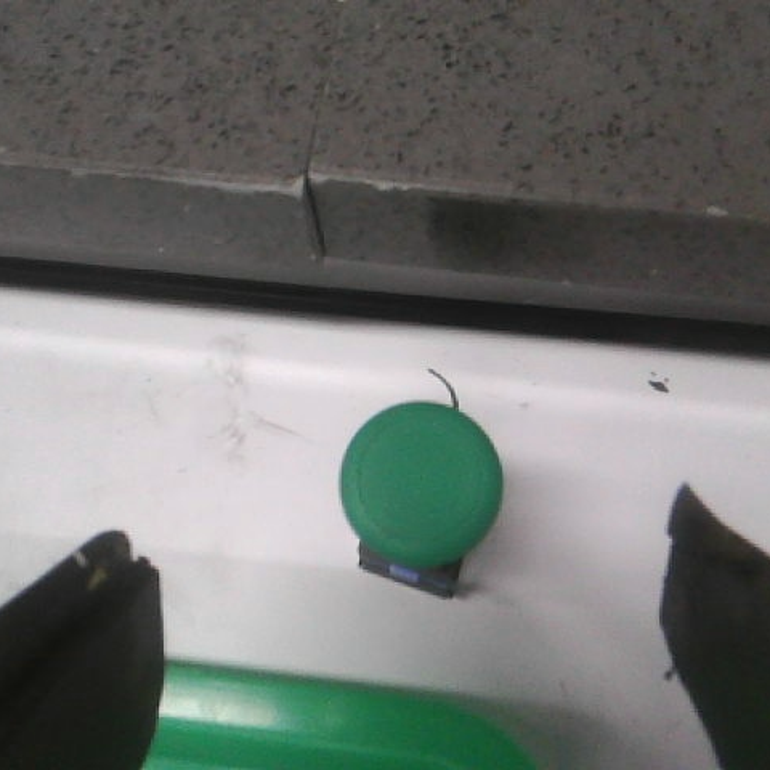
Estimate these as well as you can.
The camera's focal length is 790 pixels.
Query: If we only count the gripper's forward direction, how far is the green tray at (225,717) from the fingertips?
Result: Approx. 59 mm.
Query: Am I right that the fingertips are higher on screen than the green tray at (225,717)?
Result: Yes.
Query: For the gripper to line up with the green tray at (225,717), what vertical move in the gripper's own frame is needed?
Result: 83 mm down.
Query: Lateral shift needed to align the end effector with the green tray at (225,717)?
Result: 45 mm left.
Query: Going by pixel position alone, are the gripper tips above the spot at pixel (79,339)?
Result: No.
